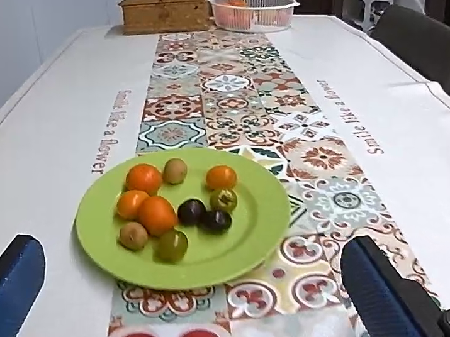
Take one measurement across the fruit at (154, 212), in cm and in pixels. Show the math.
Actual size ~ 3.7 cm
Edge pixels: (144, 201), (169, 230)
Apparent size = sqrt((169 - 144)**2 + (230 - 201)**2) = 38 px
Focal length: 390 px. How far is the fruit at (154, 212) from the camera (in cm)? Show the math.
Depth = focal length * actual size / apparent size = 390 * 3.7 / 38 = 38.0 cm
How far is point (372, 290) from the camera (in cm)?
9.2
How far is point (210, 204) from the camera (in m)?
0.400
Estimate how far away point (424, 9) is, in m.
1.756
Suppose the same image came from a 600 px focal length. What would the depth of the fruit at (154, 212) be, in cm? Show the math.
Depth = focal length * actual size / apparent size = 600 * 3.7 / 38 = 58.4 cm
